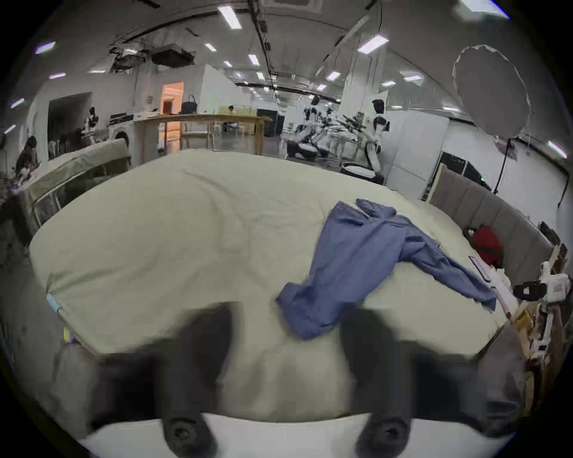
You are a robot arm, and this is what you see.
| distance camera to the surface at (x=171, y=115) | 1.308 m. |
| depth at the surface at (x=238, y=260) | 0.264 m. |
| the surface at (x=142, y=238) z-depth | 0.247 m. |
| estimated depth of the surface at (x=417, y=132) | 2.134 m. |
| farthest of the surface at (x=372, y=173) and the surface at (x=269, y=366) | The surface at (x=372, y=173). |
